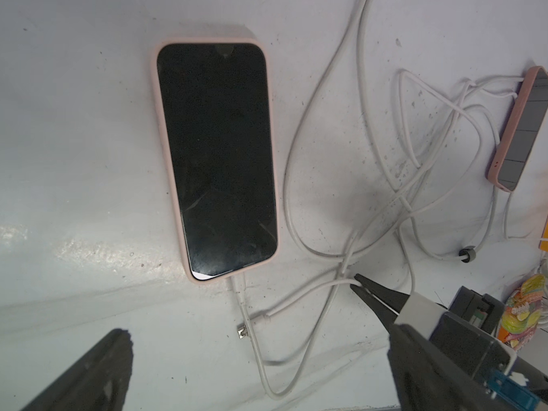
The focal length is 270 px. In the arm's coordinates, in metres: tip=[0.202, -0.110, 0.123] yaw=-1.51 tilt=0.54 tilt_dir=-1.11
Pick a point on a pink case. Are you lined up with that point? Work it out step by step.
Pink case: at (198, 38)
Where the gripper would land: (177, 229)
Error right in the image ≈ 0.021 m
Error up in the image ≈ 0.110 m
Image right, in the arm's axes = (cos(yaw), sin(yaw)) = (cos(-1.51), sin(-1.51)) = (0.061, -0.998)
Image up, in the arm's axes = (-sin(yaw), cos(yaw)) = (0.998, 0.061)
Move = error right × image right + error up × image up = 0.021 × (0.061, -0.998) + 0.110 × (0.998, 0.061) = (0.111, -0.014) m
New position = tip + move = (0.202, -0.110) + (0.111, -0.014) = (0.313, -0.124) m
Distance to move = √(0.111² + (-0.014)²) = 0.112 m
Lined up (within 0.02 m)? 0.112 ≥ 0.02, so no
